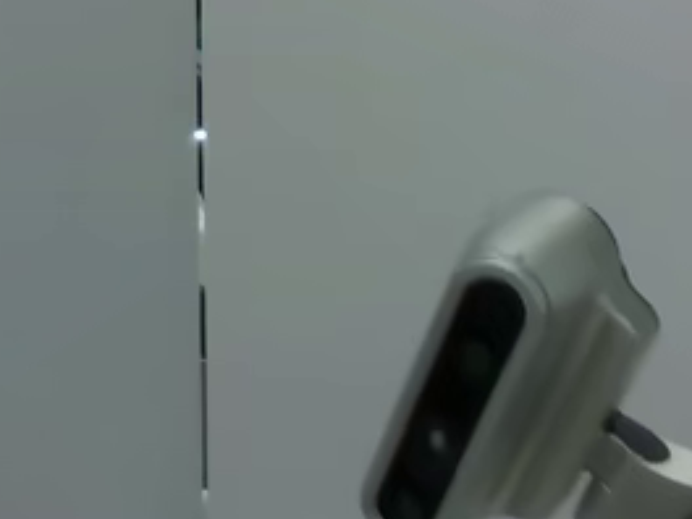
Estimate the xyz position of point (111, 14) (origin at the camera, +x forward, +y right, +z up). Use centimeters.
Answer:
(85.3, -12.6, 13.3)

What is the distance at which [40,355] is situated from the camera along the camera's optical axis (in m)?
0.759

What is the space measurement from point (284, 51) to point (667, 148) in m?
0.219

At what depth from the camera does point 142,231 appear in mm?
869

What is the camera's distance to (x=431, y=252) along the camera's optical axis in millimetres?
901

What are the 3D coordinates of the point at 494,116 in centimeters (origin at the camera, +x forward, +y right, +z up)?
(90.2, 8.1, 8.0)

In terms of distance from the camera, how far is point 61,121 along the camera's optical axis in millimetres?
796

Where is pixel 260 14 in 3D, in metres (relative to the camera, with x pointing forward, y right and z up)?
(0.936, -0.049, 0.144)

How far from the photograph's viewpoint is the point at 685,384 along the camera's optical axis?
86.5 cm

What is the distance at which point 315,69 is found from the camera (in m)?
0.926

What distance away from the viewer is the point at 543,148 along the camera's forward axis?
2.936ft

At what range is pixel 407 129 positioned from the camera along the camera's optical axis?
0.912 m

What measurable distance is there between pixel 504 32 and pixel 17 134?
0.296 metres

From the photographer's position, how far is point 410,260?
903 millimetres

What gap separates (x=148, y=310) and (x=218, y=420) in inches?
3.40
